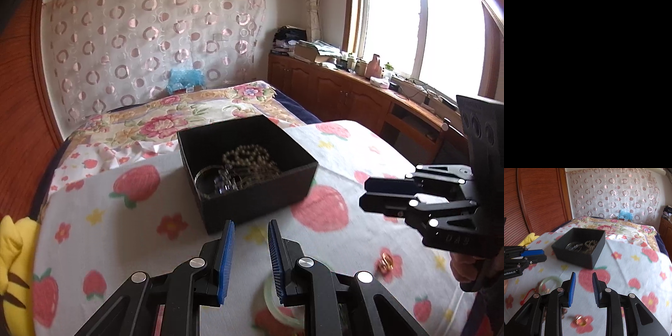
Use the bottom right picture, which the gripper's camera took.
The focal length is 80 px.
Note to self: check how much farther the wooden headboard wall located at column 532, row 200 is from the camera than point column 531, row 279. 43.8 cm
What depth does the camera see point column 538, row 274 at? 20.4 cm
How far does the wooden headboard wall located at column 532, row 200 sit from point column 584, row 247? 95.0 cm
